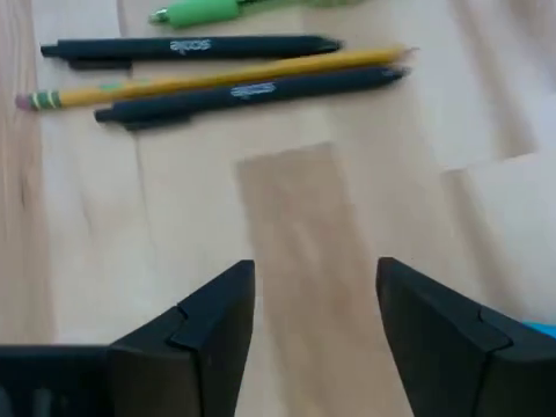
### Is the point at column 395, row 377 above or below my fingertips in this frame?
below

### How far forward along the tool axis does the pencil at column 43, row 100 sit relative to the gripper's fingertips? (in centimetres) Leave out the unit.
9.0

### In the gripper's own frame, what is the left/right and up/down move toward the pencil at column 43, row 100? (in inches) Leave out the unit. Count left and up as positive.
(5.0, 1.8)

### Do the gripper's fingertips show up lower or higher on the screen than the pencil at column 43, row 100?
lower

